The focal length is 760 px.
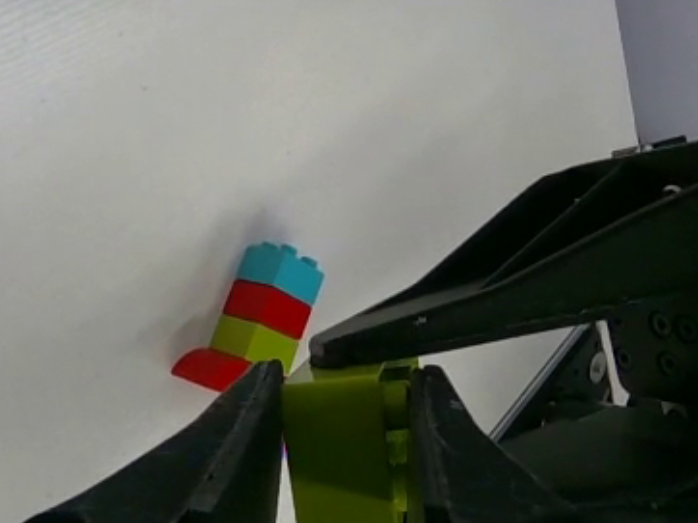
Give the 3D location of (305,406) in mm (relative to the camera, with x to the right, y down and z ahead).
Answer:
(-8, 26, 135)

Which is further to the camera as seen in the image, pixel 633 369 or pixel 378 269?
pixel 378 269

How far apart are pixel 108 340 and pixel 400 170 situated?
21.6cm

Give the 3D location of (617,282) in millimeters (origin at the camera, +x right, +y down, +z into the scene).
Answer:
(47, 4, 131)

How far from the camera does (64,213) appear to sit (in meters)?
0.333

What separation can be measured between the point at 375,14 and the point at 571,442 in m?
0.341

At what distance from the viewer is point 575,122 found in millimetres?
630

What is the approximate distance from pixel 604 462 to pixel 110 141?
26.6 cm

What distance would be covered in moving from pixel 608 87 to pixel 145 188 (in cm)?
46.0

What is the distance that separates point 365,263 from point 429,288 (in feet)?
1.000

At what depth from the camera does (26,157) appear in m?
0.319

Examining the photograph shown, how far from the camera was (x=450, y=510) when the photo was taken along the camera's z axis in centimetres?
7.8

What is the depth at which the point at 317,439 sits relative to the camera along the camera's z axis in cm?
13.6

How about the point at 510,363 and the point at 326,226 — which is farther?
the point at 510,363

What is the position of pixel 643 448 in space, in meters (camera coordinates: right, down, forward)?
(0.064, 0.040, 0.159)

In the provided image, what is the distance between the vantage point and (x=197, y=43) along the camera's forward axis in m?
0.371

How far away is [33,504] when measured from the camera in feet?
1.101

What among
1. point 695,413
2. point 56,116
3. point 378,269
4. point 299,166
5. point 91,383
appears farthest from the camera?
point 378,269

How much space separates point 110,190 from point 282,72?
118 mm

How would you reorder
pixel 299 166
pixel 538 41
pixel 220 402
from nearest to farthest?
1. pixel 220 402
2. pixel 299 166
3. pixel 538 41

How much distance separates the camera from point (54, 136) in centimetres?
32.7

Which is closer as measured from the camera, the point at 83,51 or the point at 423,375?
the point at 423,375

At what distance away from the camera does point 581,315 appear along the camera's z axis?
13.5cm
